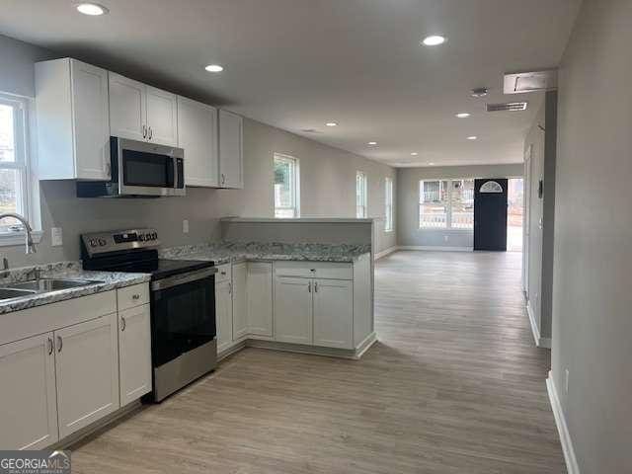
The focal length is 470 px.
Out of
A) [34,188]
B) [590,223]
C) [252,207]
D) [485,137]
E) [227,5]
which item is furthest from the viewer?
[485,137]

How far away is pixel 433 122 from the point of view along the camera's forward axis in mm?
6211

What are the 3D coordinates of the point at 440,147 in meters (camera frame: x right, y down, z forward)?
(2.39, -1.71, 8.97)

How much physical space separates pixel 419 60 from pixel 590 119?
162 cm

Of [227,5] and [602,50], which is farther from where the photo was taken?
[227,5]

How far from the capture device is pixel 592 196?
6.96ft

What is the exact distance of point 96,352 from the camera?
2.80 m

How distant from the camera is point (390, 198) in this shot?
13.3 metres

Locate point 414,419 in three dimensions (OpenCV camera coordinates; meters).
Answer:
(0.64, 1.18, 3.05)

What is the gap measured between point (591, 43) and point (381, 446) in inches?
93.4

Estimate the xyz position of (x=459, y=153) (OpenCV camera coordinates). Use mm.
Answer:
(3085, -1792, 10078)

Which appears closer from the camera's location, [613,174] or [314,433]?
[613,174]

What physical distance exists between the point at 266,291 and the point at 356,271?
908 millimetres

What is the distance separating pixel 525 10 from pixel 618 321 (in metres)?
1.90

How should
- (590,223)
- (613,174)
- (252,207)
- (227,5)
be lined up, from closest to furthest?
(613,174)
(590,223)
(227,5)
(252,207)

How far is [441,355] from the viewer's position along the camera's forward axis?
4312 mm

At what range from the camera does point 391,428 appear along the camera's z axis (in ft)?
9.62

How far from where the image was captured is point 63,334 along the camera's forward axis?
2.58 m

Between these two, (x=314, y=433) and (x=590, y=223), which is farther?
(x=314, y=433)

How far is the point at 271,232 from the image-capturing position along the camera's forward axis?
4.97 m

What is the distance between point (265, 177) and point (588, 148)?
4.38 m

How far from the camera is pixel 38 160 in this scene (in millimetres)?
3117

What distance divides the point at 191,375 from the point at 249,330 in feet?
3.34
